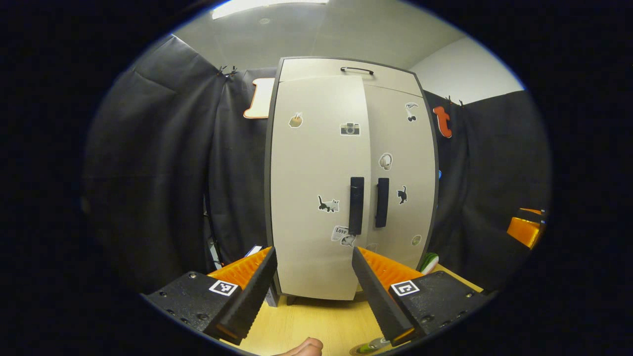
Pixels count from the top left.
foreground pick, the pale cabinet located at (345, 183) vs the spot at (225, 149) - the pale cabinet located at (345, 183)
depth of the spot at (300, 175) - 38.7 cm
depth to the spot at (358, 195) - 34.9 cm
